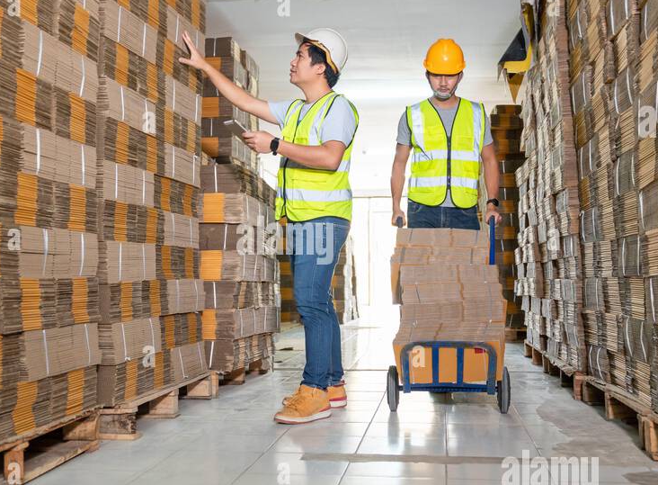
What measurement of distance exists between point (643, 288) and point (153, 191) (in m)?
3.20

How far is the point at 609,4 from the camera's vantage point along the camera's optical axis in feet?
17.6

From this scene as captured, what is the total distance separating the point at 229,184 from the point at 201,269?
2.54ft

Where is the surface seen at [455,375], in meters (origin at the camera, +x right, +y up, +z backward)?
(0.90, -0.95, -5.80)

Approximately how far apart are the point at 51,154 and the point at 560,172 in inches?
168

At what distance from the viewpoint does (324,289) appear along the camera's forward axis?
565 centimetres

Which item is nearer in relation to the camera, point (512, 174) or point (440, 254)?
point (440, 254)

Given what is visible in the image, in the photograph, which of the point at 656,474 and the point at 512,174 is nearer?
the point at 656,474

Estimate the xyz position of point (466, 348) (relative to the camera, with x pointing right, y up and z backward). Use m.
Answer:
(0.98, -0.76, -5.78)

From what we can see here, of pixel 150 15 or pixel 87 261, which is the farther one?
pixel 150 15

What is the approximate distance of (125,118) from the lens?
5112 millimetres

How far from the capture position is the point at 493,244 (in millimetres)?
6000

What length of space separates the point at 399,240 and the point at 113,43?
230cm

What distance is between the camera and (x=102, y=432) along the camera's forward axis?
4950mm

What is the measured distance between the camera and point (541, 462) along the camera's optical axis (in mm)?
4202

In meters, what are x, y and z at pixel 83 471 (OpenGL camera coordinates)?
(-1.28, -1.19, -4.10)

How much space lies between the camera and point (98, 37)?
4.88 meters

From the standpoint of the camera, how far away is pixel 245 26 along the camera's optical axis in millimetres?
12521

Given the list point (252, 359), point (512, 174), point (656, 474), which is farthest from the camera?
point (512, 174)

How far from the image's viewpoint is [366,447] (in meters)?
4.64

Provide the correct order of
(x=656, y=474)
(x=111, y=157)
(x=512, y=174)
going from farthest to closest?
1. (x=512, y=174)
2. (x=111, y=157)
3. (x=656, y=474)

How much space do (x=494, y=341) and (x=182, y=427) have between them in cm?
226

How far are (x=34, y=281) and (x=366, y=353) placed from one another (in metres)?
7.26
